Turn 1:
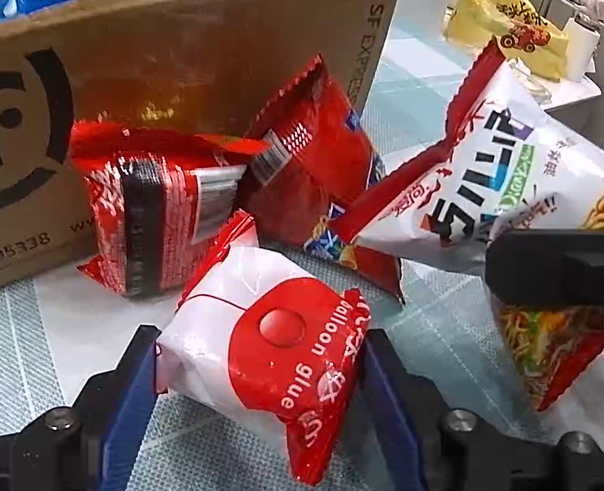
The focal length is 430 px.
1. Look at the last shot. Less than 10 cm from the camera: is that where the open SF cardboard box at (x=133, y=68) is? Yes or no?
No
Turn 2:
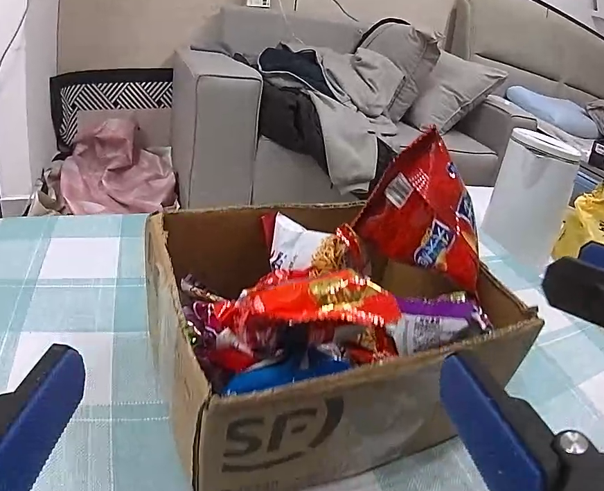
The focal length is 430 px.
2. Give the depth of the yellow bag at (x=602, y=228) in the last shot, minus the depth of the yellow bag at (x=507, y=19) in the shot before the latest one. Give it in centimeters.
11.6 cm
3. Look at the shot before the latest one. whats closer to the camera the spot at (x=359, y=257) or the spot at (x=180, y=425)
The spot at (x=180, y=425)
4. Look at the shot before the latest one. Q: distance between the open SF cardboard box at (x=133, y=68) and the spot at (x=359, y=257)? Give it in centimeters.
About 12.4 cm
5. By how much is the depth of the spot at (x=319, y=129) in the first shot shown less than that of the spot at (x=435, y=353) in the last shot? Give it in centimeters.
4.5 cm
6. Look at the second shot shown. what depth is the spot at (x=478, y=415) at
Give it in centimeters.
About 8.8 cm
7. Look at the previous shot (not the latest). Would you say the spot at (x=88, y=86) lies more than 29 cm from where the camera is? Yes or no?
No
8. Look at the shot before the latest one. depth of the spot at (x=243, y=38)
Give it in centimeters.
About 15.0 cm
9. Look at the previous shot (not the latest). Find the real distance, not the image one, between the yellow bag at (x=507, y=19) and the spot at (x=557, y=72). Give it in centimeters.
About 17.4 cm
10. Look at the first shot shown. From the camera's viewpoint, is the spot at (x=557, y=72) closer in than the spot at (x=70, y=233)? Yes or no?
No
